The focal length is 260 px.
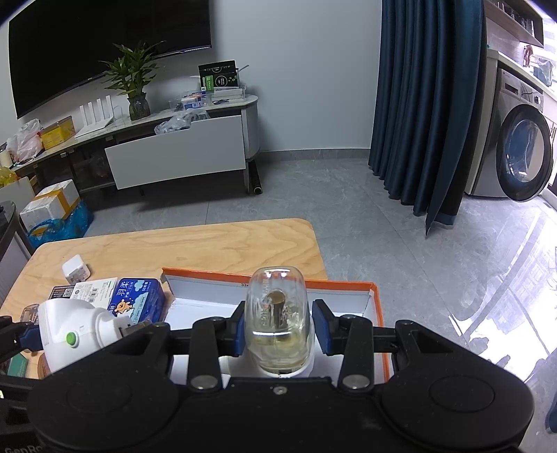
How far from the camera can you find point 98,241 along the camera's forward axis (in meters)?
0.39

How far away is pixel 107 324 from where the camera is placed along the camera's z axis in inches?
4.49

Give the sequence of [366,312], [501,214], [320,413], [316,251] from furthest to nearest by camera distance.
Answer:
[501,214], [316,251], [366,312], [320,413]

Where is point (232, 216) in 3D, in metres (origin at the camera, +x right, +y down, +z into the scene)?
(-0.207, -0.120, 1.118)

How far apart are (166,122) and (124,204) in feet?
1.89

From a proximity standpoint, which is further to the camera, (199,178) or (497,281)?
(199,178)

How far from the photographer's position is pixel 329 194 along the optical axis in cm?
123.9

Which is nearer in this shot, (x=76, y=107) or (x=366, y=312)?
(x=366, y=312)

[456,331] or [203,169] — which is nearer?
[456,331]

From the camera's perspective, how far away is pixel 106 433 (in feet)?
0.11

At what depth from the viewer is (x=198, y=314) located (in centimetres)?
27.8

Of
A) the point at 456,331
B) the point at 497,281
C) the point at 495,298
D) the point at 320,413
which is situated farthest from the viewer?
the point at 497,281

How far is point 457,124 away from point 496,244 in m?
0.65

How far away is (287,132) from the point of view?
1436 mm

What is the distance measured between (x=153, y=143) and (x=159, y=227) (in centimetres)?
37.4

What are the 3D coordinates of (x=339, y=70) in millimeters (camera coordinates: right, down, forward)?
(329, -967, 1180)

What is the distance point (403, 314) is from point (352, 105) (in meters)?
1.21

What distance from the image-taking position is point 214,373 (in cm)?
6.1

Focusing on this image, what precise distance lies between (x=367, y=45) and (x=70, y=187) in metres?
1.75

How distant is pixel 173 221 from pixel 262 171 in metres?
0.59

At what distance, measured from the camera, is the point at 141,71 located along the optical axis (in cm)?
87.0

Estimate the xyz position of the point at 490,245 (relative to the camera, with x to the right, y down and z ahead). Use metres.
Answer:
(0.993, 0.006, 0.929)

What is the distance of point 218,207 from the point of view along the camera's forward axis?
1173 millimetres
